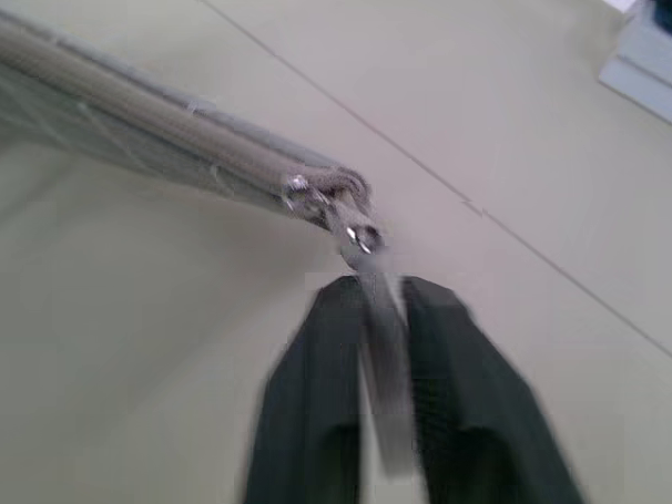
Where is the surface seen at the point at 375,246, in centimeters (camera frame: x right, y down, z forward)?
(0.8, -0.1, 9.4)

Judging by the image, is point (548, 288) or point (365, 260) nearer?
point (365, 260)

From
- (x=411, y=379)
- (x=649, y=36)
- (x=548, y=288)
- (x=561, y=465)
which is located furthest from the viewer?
(x=649, y=36)

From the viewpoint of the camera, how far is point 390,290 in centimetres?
9.0

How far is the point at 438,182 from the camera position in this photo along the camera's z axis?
28.9cm

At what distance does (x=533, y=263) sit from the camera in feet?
0.888

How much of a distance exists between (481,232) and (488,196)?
1.29 inches

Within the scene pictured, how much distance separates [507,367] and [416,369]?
0.053 feet

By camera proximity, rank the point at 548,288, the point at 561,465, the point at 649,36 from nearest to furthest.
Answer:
the point at 561,465, the point at 548,288, the point at 649,36

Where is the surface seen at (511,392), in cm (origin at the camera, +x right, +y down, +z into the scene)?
(2.6, 2.1, 6.5)

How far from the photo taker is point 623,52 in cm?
39.2

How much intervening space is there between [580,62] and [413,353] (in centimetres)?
46.4

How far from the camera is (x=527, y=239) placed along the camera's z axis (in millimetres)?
280

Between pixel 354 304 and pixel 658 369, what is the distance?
0.839 feet

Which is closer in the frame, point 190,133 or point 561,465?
point 561,465

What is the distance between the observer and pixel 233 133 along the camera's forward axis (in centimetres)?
10.2

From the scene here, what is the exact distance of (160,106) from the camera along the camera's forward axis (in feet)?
0.336

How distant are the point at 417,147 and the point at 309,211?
0.223m

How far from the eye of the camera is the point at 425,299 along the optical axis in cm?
8.2

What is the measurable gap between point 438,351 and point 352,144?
23.3 centimetres

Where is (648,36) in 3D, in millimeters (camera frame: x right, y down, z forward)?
(272, -189, 379)

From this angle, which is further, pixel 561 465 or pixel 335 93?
pixel 335 93

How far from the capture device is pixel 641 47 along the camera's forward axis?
15.12 inches
